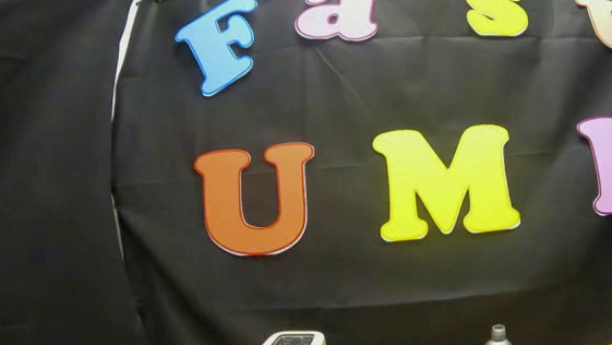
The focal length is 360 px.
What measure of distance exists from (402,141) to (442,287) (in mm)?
396

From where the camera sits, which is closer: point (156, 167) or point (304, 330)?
point (304, 330)

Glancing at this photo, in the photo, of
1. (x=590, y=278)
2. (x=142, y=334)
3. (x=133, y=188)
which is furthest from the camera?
(x=133, y=188)

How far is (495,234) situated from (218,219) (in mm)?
666

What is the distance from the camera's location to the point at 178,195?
0.885m

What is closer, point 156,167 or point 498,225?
point 498,225

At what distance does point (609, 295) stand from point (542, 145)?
0.487 metres

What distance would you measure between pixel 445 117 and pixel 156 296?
0.913m

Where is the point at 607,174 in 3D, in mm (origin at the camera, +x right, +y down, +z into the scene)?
(732, -19, 626)

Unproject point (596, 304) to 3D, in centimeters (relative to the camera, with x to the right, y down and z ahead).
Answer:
(71.3, 36.9, 58.9)

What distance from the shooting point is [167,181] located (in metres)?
0.900

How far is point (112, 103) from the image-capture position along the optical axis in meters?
0.920

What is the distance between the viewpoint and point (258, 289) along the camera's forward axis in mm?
795

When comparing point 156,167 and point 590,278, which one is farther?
point 156,167

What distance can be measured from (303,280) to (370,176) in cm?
31.3

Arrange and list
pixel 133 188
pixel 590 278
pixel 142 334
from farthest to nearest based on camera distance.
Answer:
pixel 133 188 > pixel 142 334 > pixel 590 278

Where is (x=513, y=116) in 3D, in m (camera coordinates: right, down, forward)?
(0.490, -0.170, 0.729)

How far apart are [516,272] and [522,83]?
0.541 m

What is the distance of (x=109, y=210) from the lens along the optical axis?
0.831 meters

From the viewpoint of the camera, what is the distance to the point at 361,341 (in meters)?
0.718

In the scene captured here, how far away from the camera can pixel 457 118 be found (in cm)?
76.1

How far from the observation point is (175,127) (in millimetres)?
928

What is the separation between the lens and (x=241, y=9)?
958mm
